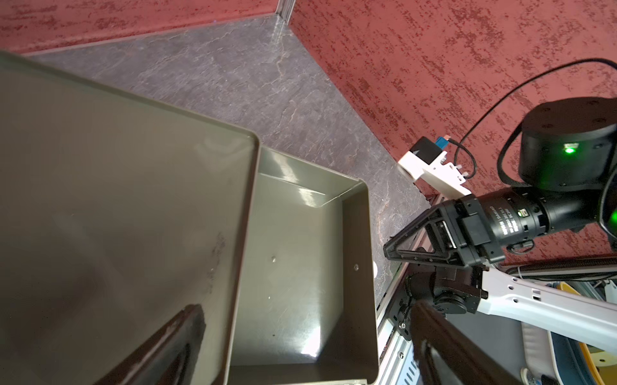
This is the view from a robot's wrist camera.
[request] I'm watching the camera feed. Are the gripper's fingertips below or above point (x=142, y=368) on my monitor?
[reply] above
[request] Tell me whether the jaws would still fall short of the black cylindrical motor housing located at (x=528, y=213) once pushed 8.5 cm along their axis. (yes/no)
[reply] yes
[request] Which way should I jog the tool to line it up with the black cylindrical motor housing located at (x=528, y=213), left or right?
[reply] right
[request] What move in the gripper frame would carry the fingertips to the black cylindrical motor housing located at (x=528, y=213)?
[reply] 22.4 cm to the right, 2.9 cm down and 12.3 cm forward
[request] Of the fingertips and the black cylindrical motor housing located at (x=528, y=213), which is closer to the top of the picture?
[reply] the black cylindrical motor housing located at (x=528, y=213)
